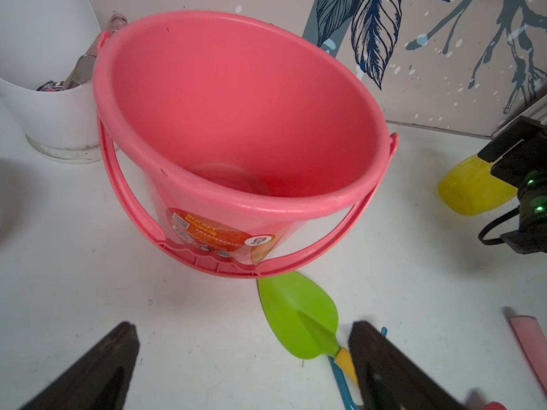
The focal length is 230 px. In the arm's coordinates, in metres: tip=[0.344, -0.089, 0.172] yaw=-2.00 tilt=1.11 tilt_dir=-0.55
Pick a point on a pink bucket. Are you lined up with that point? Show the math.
Pink bucket: at (241, 209)
Going straight down, the gripper lands at: (206, 358)
Gap right in the picture ≈ -0.006 m, after correcting for the viewing angle (in raw pixels, the point is right of the landing spot)
Gap up in the picture ≈ 0.046 m
Picture right, in the arm's axes = (cos(yaw), sin(yaw)) = (cos(-2.00), sin(-2.00)) = (-0.416, -0.909)
Picture up, in the arm's axes = (-sin(yaw), cos(yaw)) = (0.909, -0.416)
Move = gap right × picture right + gap up × picture up = -0.006 × (-0.416, -0.909) + 0.046 × (0.909, -0.416) = (0.044, -0.014) m
New position = tip + move = (0.344, -0.089) + (0.044, -0.014) = (0.388, -0.103) m
Length of the move = √(0.044² + (-0.014)²) = 0.046 m
Lined up (within 0.02 m)? 0.046 ≥ 0.02, so no
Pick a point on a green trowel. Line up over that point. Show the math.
Green trowel: at (301, 316)
Going straight down, the gripper lands at: (206, 358)
Gap right in the picture ≈ 0.102 m
Gap up in the picture ≈ 0.038 m
Picture right, in the arm's axes = (cos(yaw), sin(yaw)) = (cos(-2.00), sin(-2.00)) = (-0.416, -0.909)
Picture up, in the arm's axes = (-sin(yaw), cos(yaw)) = (0.909, -0.416)
Move = gap right × picture right + gap up × picture up = 0.102 × (-0.416, -0.909) + 0.038 × (0.909, -0.416) = (-0.008, -0.109) m
New position = tip + move = (0.344, -0.089) + (-0.008, -0.109) = (0.336, -0.198) m
Length of the move = √((-0.008)² + (-0.109)²) = 0.109 m
Lined up already (within 0.02 m)? 0.109 ≥ 0.02, so no
